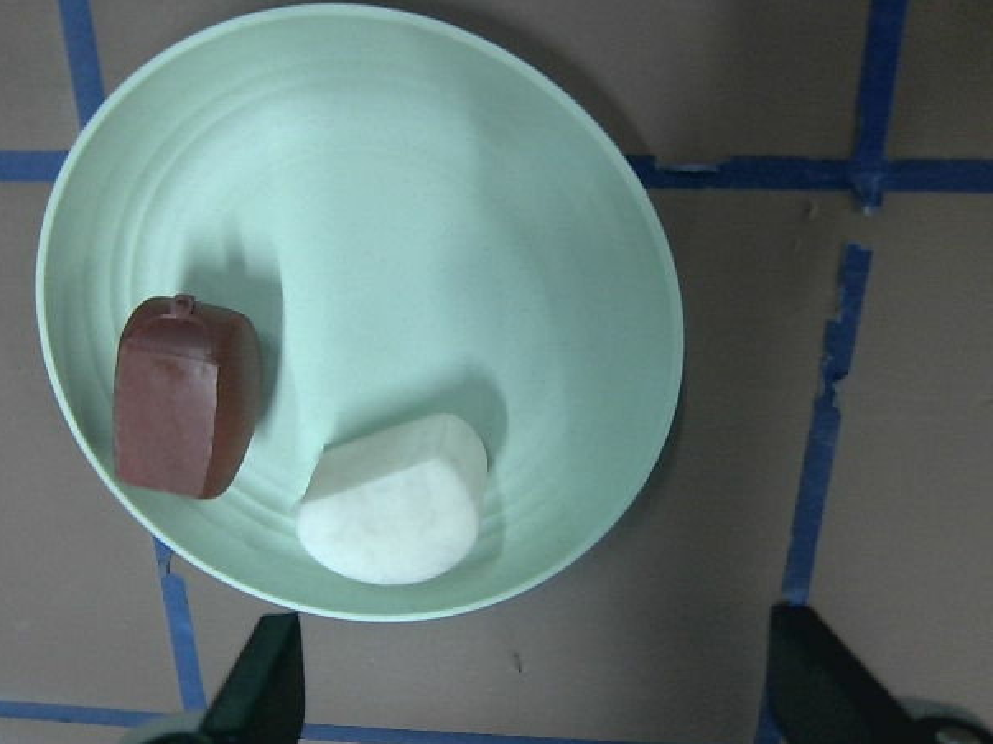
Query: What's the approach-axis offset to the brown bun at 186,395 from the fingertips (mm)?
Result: Around 66 mm forward.
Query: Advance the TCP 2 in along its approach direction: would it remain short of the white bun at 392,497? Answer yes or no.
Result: yes
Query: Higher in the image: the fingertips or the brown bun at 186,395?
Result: In the image, the brown bun at 186,395 appears higher than the fingertips.
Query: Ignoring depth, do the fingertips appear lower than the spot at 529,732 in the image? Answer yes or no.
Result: No.
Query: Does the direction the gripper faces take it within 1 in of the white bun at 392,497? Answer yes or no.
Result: no
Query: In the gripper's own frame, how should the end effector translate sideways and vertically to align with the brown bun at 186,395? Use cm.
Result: Move the gripper 9.5 cm left and 3.9 cm up.
